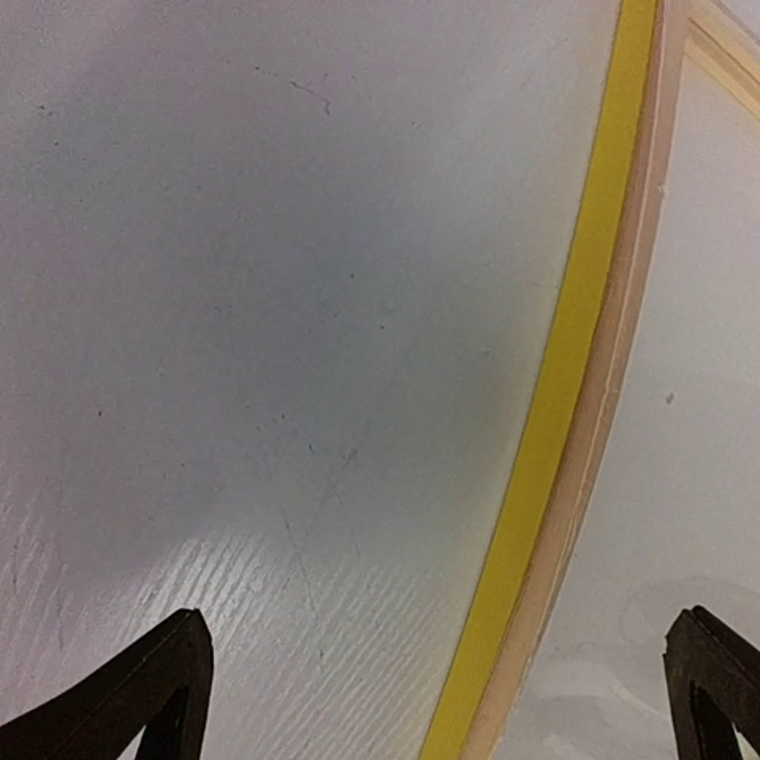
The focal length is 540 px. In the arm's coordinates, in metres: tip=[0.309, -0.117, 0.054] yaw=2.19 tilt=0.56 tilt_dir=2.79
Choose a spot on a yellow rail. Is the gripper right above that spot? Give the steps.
Yellow rail: at (564, 390)
Where the gripper would land: (350, 543)
Gap right in the picture ≈ 0.066 m
Gap up in the picture ≈ 0.038 m
Picture right, in the arm's axes = (cos(yaw), sin(yaw)) = (cos(2.19), sin(2.19)) = (-0.580, 0.814)
Picture up, in the arm's axes = (-sin(yaw), cos(yaw)) = (-0.814, -0.580)
Move = gap right * picture right + gap up * picture up = 0.066 * (-0.580, 0.814) + 0.038 * (-0.814, -0.580) = (-0.069, 0.032) m
Goal = tip + move = (0.309, -0.117) + (-0.069, 0.032) = (0.240, -0.085) m
Distance to move = sqrt((-0.069)^2 + 0.032^2) = 0.076 m
Lined up (within 0.02 m)? 0.076 >= 0.02, so no
